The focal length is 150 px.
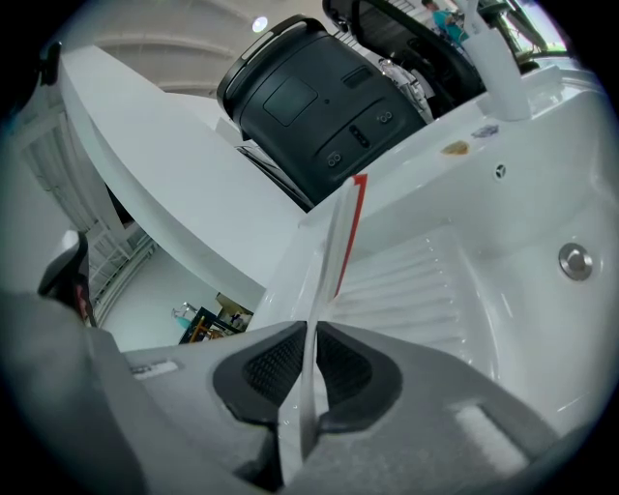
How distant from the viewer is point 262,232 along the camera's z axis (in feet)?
0.887

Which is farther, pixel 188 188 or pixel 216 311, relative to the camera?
pixel 216 311

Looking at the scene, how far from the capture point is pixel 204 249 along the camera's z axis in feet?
0.663

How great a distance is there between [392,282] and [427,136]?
22.3cm

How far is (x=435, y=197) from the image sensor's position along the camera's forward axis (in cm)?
13.3

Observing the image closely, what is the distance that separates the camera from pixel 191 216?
7.30 inches

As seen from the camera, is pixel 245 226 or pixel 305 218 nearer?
pixel 245 226

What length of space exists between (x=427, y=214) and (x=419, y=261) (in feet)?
0.192

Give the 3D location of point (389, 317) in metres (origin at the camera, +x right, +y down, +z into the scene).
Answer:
(0.087, 0.078, 0.141)

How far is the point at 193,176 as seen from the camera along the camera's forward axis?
205 mm

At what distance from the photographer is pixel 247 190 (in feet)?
0.920

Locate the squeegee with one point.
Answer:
(337, 236)

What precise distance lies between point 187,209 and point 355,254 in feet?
0.894

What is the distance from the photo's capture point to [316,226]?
0.282 m

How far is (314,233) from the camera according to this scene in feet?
0.887

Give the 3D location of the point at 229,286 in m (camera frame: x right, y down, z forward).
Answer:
(-0.173, 0.085, 0.283)

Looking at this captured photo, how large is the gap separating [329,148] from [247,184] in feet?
1.011
